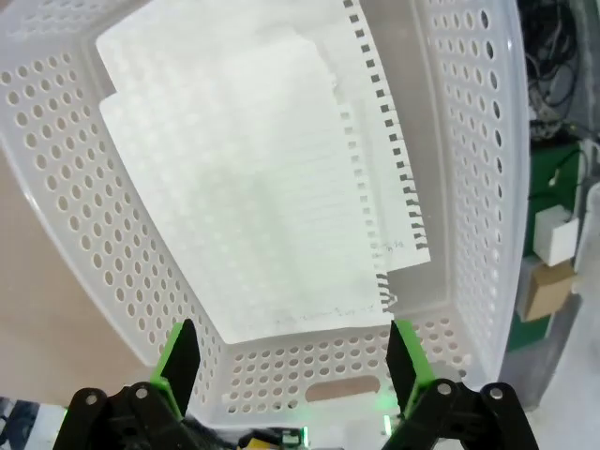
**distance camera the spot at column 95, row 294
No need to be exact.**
6 inches

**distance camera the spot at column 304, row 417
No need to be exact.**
8 inches

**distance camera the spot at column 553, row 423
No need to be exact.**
63 inches

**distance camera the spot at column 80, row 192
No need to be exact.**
6 inches

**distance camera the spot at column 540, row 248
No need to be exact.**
38 inches

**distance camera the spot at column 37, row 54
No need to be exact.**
5 inches

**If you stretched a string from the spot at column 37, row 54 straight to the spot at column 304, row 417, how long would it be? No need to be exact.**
11 inches

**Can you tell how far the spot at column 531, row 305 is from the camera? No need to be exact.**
42 inches

